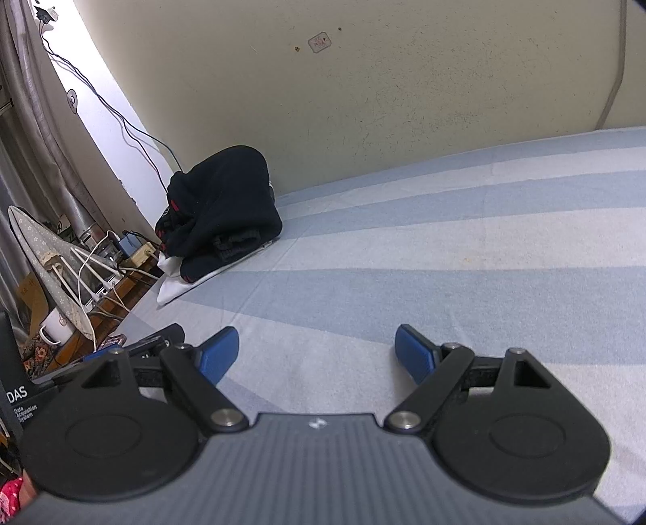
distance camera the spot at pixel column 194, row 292 45.1 cm
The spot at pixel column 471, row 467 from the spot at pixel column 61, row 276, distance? 94.7 cm
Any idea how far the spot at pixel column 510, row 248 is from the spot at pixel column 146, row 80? 82.2 cm
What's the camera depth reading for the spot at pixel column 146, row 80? 55.9 cm
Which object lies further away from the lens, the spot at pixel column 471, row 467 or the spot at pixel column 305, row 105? the spot at pixel column 305, row 105
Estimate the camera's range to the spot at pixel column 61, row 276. 62.8 cm
